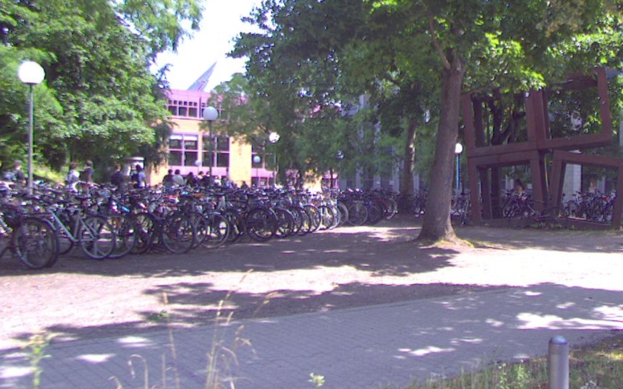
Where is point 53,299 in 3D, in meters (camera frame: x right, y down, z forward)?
(-2.68, 1.06, 7.84)

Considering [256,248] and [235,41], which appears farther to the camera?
[235,41]

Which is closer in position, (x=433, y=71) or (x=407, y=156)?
(x=433, y=71)

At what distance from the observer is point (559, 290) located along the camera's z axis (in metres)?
8.84

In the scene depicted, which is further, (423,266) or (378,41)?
(378,41)

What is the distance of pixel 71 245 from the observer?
39.4ft

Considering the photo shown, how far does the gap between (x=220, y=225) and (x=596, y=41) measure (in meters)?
8.60

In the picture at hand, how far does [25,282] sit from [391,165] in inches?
1822

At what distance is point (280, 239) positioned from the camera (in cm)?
1563

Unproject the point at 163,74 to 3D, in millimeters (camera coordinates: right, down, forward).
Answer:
(-10920, -8694, 54800)

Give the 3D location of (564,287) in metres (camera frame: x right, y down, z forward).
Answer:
(3.39, 1.20, 9.16)

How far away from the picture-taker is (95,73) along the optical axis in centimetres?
3773

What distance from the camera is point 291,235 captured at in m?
16.7

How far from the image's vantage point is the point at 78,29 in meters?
33.5

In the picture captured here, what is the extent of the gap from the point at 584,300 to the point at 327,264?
4.19m

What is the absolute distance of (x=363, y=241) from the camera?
49.6 feet

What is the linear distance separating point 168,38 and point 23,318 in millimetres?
21384

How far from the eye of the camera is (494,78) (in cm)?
1355

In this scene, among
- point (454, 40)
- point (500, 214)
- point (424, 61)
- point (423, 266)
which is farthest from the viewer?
point (500, 214)

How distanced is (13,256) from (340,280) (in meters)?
4.72

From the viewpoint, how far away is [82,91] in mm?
34529

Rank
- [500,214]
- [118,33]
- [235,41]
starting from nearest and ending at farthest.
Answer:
1. [500,214]
2. [235,41]
3. [118,33]

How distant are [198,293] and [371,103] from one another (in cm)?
1678
